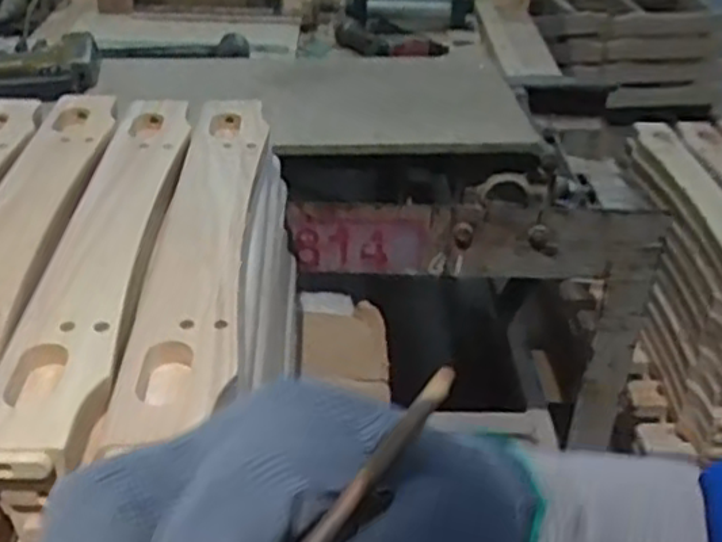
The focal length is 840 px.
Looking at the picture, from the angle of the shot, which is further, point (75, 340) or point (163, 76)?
point (163, 76)

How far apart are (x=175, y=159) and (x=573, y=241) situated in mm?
552

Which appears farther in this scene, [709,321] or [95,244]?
[709,321]

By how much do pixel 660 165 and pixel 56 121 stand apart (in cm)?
104.8

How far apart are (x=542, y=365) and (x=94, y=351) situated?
5.287ft

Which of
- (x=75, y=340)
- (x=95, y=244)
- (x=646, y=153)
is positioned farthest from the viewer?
(x=646, y=153)

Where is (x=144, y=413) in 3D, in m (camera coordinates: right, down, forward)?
(-0.123, 0.081, 0.473)

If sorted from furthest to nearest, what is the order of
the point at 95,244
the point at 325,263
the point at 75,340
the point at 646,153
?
1. the point at 646,153
2. the point at 325,263
3. the point at 95,244
4. the point at 75,340

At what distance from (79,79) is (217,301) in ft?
2.051

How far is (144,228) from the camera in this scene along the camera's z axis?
655mm

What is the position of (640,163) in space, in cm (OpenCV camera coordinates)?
(49.1, -19.0, 151.0)

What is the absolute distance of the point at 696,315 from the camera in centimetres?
121.3

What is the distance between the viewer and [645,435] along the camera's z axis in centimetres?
138.0

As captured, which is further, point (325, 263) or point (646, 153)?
point (646, 153)

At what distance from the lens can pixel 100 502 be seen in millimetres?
164

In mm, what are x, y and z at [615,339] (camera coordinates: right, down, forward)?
(358, 96, 1204)

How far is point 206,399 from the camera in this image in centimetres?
48.5

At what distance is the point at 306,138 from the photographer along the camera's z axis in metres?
1.263

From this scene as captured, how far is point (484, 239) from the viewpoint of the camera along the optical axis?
1.076 metres

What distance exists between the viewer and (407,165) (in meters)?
1.180

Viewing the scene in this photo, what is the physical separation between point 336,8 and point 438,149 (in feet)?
3.648

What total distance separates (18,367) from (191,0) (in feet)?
5.121

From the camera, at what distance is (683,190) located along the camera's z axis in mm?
1453
